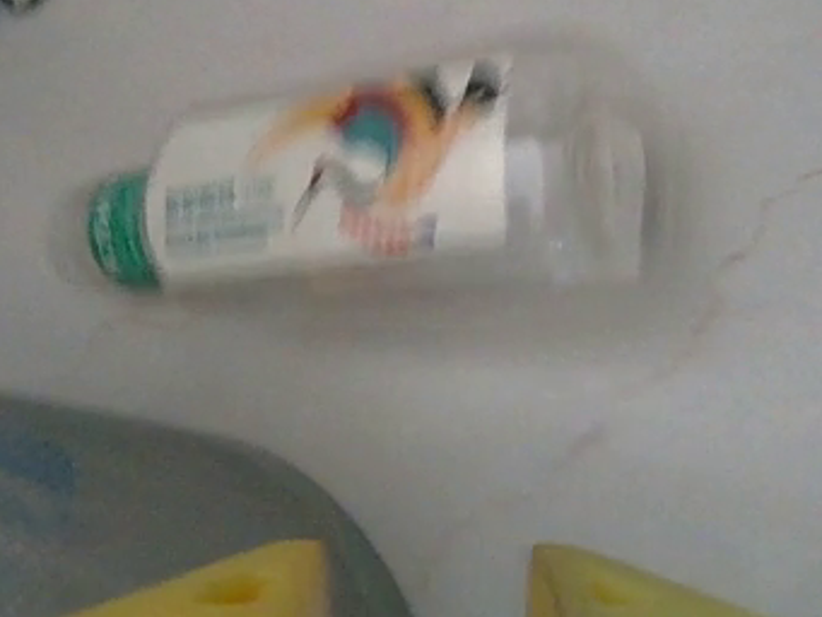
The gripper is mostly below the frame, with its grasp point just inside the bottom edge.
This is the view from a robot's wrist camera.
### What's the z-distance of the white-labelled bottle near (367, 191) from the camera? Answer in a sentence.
In camera coordinates, the white-labelled bottle near (367, 191) has a depth of 22.7 centimetres.

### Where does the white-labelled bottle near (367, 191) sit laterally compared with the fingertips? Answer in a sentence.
The left/right gap between the gripper fingers and the white-labelled bottle near (367, 191) measures 1.3 centimetres left.

